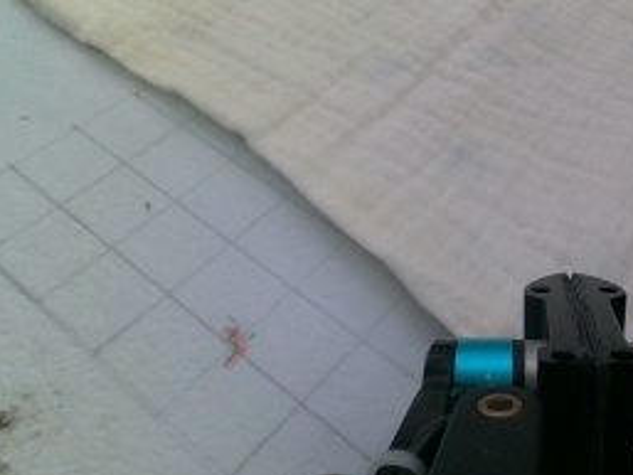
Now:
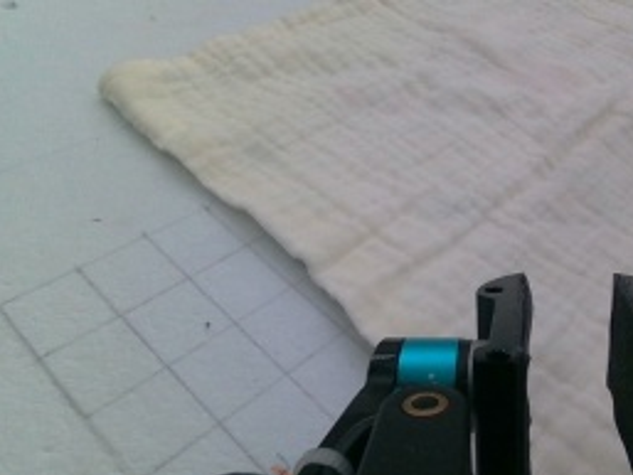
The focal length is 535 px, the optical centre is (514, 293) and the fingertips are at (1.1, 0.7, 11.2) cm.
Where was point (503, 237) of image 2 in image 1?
[450, 89]
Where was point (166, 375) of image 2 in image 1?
[111, 256]
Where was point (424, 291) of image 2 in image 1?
[372, 154]
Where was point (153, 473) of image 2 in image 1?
[109, 344]
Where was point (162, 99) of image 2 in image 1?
out of view
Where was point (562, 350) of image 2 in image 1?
[518, 198]
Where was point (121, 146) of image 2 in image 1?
[41, 42]
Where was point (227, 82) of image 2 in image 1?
out of view
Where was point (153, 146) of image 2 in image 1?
[74, 39]
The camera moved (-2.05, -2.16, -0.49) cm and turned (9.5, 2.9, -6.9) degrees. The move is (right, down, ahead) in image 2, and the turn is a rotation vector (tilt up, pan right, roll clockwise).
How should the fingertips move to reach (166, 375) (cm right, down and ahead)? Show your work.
In image 1: (111, 256)
Lens distortion: small
With the camera's turn undone = (111, 256) rotated by (-9.5, -2.9, 6.9) degrees = (72, 293)
Shift in x = 72 - 166 = -94 px
Pixels from centre = 72 - 514 = -442 px
Depth = (focal length * move right - pixels from centre * move ahead) / shift = (535 * (-2.05) - (-442) * (-0.49)) / (-94) = (-1096.75 - 216.58) / (-94) = -1313.33 / (-94) = 14.0 cm
Right of the camera = (x - centre x) * depth / focal length = (166 - 514) * 14.0 / 535 = -9.1 cm
Down from the camera = (y - centre y) * depth / focal length = (375 - 293) * 14.0 / 535 = 2.1 cm
From the fingertips = (right, down, depth) - fingertips = (-9.1, 2.1, 14.0) - (1.1, 0.7, 11.2) = (-10.2, 1.4, 2.8) cm
Would the fingertips close on that exact spot? no
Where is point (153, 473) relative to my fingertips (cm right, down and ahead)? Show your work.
In image 1: (109, 344)
Lens distortion: small
With the camera's turn undone = (109, 344) rotated by (-9.5, -2.9, 6.9) degrees = (46, 385)
Shift in x = 46 - 153 = -107 px
Pixels from centre = 46 - 514 = -468 px
Depth = (focal length * move right - pixels from centre * move ahead) / shift = (535 * (-2.05) - (-468) * (-0.49)) / (-107) = (-1096.75 - 229.32) / (-107) = -1326.07 / (-107) = 12.4 cm
Right of the camera = (x - centre x) * depth / focal length = (153 - 514) * 12.4 / 535 = -8.4 cm
Down from the camera = (y - centre y) * depth / focal length = (473 - 293) * 12.4 / 535 = 4.2 cm
From the fingertips = (right, down, depth) - fingertips = (-8.4, 4.2, 12.4) - (1.1, 0.7, 11.2) = (-9.5, 3.5, 1.2) cm
Would the fingertips close on that exact spot? no
